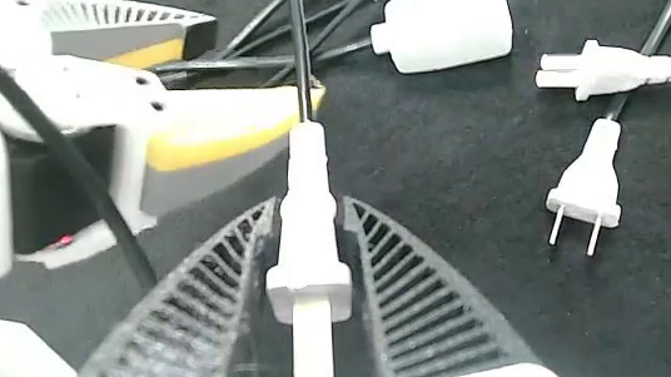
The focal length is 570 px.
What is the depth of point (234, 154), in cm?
15.3
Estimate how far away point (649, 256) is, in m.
0.20
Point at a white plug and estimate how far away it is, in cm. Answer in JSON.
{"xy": [605, 69], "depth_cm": 20.9}
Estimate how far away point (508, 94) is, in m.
0.23
